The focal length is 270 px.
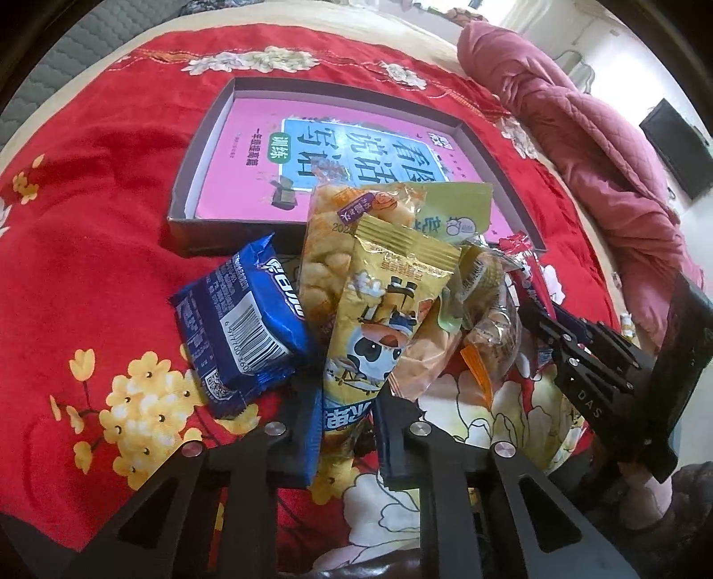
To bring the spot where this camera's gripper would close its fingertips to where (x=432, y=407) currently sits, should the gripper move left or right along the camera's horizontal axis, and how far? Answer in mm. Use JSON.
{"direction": "right", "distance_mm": 48}

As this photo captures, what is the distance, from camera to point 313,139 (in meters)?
0.220

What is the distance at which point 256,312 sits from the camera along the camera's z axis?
10.5 cm

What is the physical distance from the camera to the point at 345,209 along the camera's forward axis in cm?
11.3

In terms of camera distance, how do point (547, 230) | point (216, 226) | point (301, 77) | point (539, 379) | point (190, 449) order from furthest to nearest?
point (547, 230) > point (301, 77) > point (539, 379) > point (216, 226) > point (190, 449)

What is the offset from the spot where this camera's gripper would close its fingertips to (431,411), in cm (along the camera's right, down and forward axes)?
(4.7, 2.7, 1.6)

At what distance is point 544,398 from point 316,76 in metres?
0.452

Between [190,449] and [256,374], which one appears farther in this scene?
[256,374]

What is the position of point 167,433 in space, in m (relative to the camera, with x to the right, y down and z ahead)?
(-0.085, 0.059, 0.097)

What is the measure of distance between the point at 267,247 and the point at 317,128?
0.180 metres

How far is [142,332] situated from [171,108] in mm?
236

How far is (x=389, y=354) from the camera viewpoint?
0.092 m

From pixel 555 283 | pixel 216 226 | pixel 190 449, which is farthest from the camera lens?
pixel 555 283

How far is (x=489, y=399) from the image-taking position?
156 mm

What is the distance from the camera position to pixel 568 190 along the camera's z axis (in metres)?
0.463

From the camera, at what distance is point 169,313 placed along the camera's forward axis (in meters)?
0.125

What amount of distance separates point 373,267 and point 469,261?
0.286 feet

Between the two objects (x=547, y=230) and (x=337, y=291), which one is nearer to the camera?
(x=337, y=291)

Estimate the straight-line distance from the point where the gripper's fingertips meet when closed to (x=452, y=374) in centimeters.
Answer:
7.3

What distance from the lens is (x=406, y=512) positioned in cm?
11.6

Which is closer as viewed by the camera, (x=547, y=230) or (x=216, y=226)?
(x=216, y=226)

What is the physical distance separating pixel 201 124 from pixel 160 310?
143 millimetres

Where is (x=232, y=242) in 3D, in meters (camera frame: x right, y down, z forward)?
(-0.066, -0.035, 0.142)

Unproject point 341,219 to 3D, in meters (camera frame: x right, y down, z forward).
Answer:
(-0.004, -0.037, 0.114)

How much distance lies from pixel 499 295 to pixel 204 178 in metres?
0.218

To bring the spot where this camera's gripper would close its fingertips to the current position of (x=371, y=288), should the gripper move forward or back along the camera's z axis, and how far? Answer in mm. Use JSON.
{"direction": "back", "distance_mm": 41}

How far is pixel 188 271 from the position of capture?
0.439 ft
